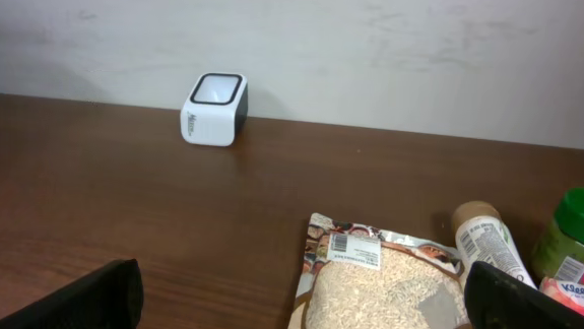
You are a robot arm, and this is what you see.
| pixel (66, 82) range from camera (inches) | 28 |
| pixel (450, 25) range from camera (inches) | 20 |
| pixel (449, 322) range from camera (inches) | 10 |
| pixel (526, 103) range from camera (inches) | 21 |
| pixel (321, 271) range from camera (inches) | 11 |
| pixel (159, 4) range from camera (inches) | 23 |
